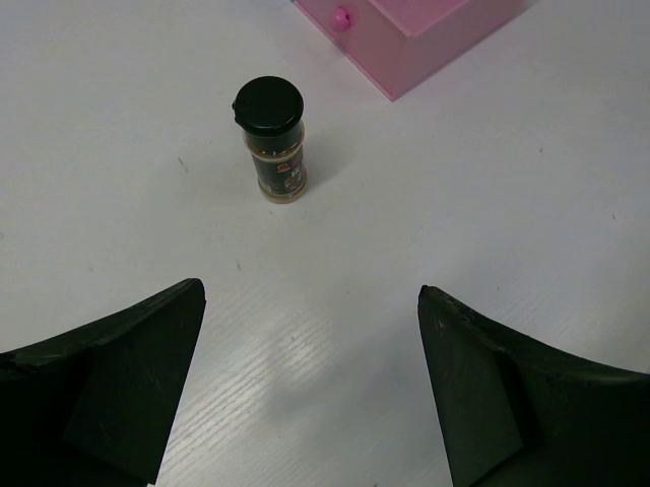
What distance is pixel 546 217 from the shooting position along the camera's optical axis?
1.055 ft

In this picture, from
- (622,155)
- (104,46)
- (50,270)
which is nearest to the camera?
(50,270)

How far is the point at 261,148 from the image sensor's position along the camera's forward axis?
0.245 metres

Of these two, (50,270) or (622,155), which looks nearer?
(50,270)

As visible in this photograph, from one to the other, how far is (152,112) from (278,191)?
0.144 m

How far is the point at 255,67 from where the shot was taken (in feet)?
1.184

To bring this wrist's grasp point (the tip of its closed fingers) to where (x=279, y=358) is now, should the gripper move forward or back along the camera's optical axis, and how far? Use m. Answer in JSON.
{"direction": "forward", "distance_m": 0.137}

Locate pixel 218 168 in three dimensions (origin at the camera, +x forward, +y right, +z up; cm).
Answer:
(33.1, -8.8, 6.5)

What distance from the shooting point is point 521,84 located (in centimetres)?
36.0

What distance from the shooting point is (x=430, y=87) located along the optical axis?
0.357m

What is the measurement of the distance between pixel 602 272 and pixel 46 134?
47.2 cm

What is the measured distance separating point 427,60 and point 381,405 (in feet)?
0.906

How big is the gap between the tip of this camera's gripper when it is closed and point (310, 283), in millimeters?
154

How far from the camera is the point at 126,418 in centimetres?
9.3

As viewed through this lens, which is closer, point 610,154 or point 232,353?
point 232,353

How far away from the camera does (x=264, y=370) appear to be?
0.284 meters

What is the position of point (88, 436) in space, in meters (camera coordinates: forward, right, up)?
(0.078, -0.047, -0.038)

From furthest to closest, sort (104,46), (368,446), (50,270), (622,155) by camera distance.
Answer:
1. (104,46)
2. (622,155)
3. (50,270)
4. (368,446)

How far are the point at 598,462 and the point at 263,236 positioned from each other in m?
0.273

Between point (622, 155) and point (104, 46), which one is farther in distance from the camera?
point (104, 46)

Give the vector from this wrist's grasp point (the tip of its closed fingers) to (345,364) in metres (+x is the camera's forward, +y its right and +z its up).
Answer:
(0.136, 0.021, -0.067)

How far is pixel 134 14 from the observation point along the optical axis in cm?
37.7

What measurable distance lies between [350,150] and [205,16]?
199mm

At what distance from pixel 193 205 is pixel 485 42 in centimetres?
30.8

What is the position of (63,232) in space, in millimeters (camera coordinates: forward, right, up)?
(312, -207, 12)

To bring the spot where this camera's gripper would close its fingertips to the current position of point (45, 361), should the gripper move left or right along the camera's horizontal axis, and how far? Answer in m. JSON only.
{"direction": "left", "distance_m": 0.044}

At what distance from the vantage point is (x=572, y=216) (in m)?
0.322
